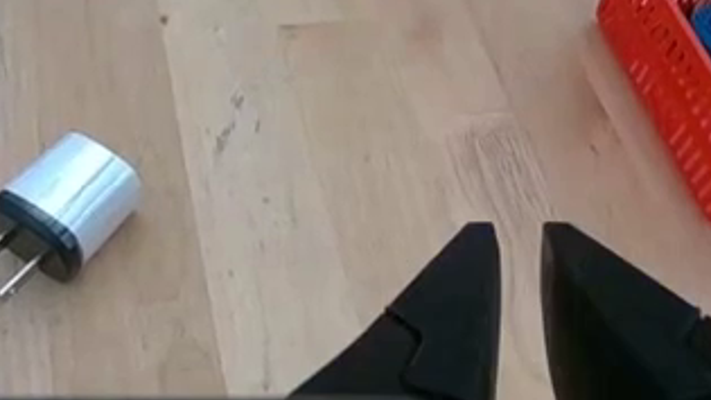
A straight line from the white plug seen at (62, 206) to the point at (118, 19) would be 10.5 cm long.
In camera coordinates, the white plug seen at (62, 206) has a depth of 22.9 cm.
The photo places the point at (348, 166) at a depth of 28.6 cm.
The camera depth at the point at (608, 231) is 29.1 cm.
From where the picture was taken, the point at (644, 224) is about 29.6 cm away.
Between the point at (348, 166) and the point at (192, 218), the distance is 6.1 cm.
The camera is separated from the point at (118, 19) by 30.3 cm.
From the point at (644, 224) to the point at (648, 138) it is 4.8 cm.
